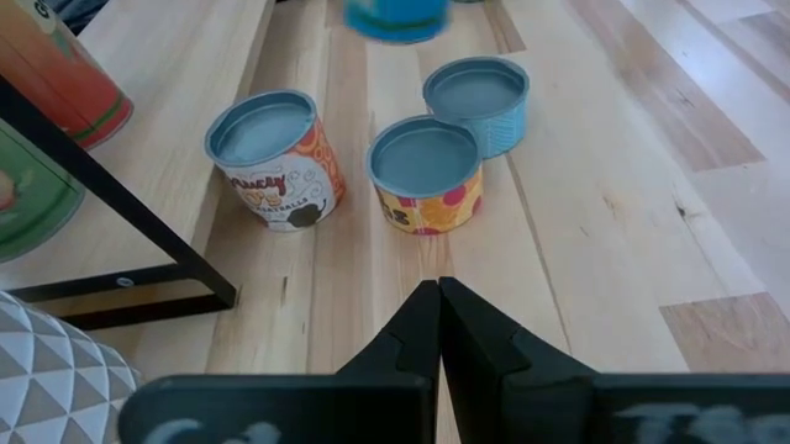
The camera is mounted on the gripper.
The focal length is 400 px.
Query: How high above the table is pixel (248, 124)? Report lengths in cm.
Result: 5.1
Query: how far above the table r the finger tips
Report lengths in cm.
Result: 8.5
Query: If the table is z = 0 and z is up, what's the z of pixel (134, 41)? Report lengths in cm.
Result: 5.0
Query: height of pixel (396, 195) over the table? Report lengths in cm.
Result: 3.2
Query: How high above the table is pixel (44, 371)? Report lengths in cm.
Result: 6.7
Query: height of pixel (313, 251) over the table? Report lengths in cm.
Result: 0.0
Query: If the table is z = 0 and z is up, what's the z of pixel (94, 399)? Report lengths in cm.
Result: 4.4
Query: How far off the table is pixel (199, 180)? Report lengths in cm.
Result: 4.7
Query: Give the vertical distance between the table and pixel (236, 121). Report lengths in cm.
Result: 5.3
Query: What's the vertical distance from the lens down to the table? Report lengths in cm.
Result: 18.3
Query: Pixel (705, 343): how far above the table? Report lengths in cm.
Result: 0.0
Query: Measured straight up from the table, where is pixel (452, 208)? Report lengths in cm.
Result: 1.9
